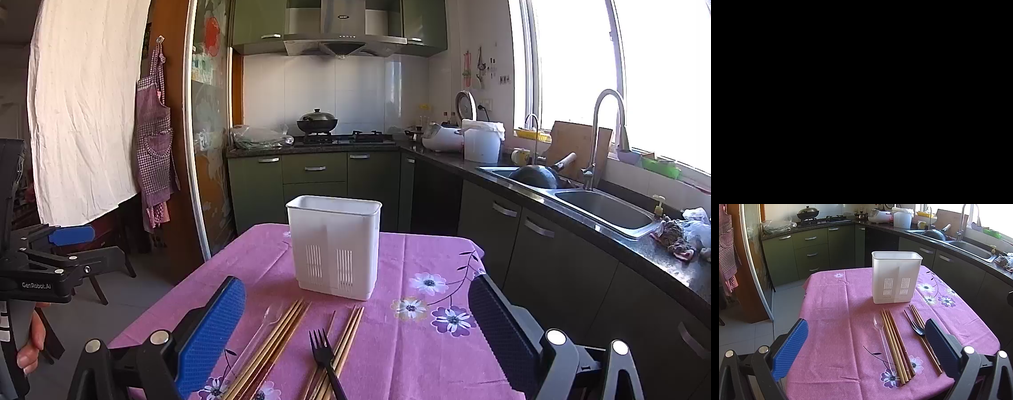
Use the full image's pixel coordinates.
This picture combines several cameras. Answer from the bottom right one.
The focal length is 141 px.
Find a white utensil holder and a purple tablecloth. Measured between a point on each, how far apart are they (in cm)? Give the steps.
White utensil holder: pixel (897, 277), depth ≈ 40.6 cm
Purple tablecloth: pixel (831, 323), depth ≈ 37.6 cm
Difference in the image plane ≈ 22.8 cm
Depth difference = 40.6 − 37.6 = 3.0 cm
Straight-line distance = √(difference in the image plane² + depth difference²) = √(22.8² + 3.0²) = 23.0 cm
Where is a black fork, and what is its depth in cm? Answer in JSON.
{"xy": [917, 328], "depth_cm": 35.5}
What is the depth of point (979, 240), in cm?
98.3
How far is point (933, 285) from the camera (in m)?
0.559
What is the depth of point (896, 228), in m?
1.385
